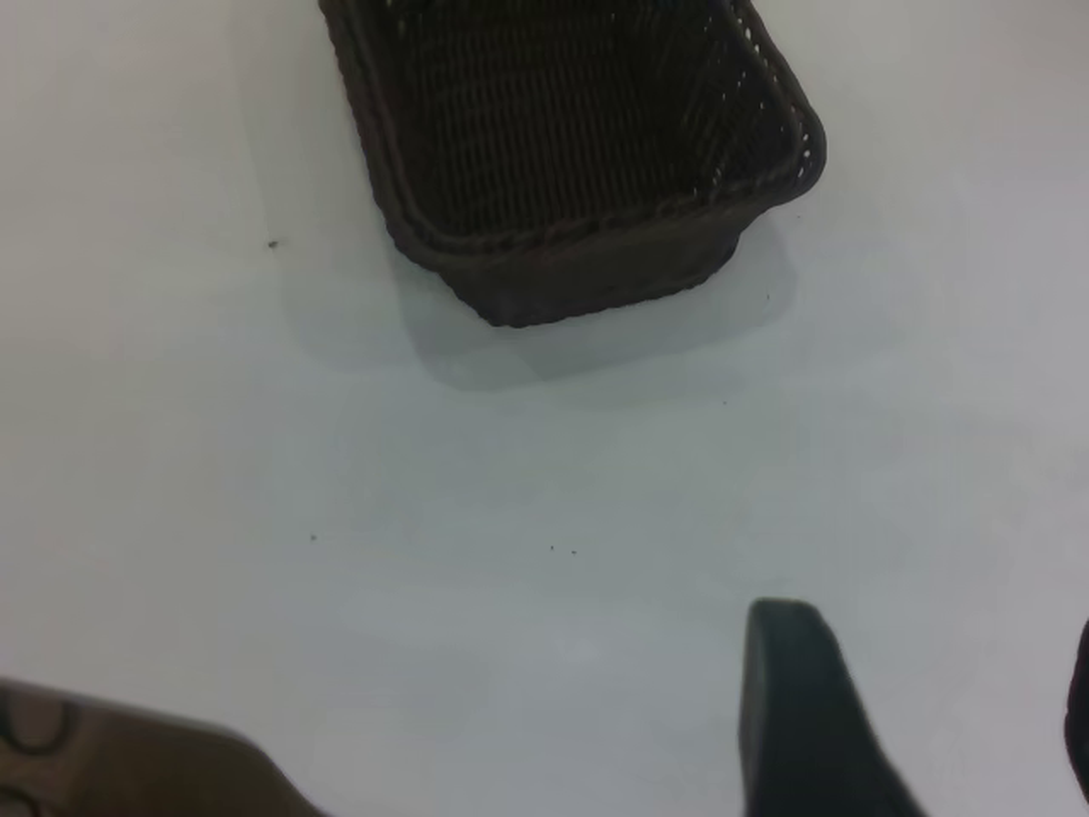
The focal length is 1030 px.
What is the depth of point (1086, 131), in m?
0.603
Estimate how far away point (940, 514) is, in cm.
47.5
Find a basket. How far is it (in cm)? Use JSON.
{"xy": [575, 157], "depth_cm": 57.9}
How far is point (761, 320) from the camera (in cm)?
53.1
